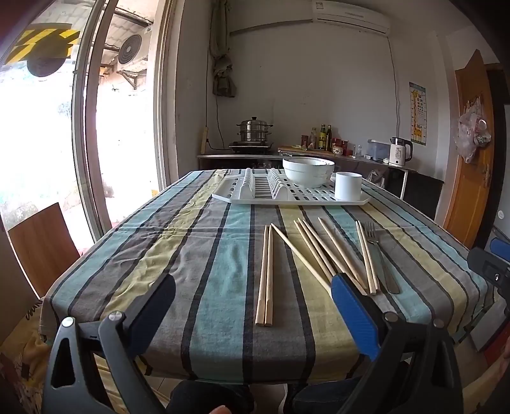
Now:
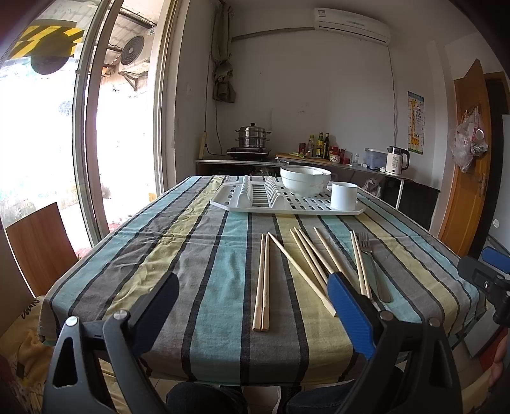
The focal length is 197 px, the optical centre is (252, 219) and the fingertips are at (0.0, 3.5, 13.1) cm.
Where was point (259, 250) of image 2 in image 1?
[262, 242]
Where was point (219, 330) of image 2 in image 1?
[220, 325]
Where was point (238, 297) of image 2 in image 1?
[240, 291]
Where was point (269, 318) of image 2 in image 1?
[273, 312]
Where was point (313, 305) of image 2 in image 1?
[320, 298]
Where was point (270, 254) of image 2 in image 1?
[273, 246]
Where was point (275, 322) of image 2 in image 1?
[279, 316]
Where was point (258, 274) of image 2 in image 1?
[261, 267]
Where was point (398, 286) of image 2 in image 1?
[407, 277]
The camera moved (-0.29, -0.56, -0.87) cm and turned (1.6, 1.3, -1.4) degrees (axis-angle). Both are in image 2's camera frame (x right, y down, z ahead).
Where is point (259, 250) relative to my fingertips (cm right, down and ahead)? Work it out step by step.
In image 1: (262, 242)
Lens distortion: small
With the camera's turn undone = (262, 242) rotated by (-1.6, -1.3, 1.4) degrees = (257, 248)
Parallax in x = 257 - 259 = -2 px, too small to triangulate
Depth by eye ≈ 29.0 cm
Right of the camera ≈ 1.1 cm
Down from the camera ≈ 4.7 cm
From the fingertips = (right, down, depth) - fingertips = (1.1, 4.7, 29.0) - (0.0, 3.5, 13.1) = (1.1, 1.2, 15.9) cm
Between the fingers? no
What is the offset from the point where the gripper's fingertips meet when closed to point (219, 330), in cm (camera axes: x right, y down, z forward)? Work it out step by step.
In image 1: (220, 325)
Lens distortion: too large to triangulate
Depth by eye ≈ 15.5 cm
Right of the camera ≈ -2.9 cm
Down from the camera ≈ 10.0 cm
From the fingertips = (right, down, depth) - fingertips = (-2.9, 10.0, 15.5) - (0.0, 3.5, 13.1) = (-2.9, 6.5, 2.4) cm
Between the fingers? no
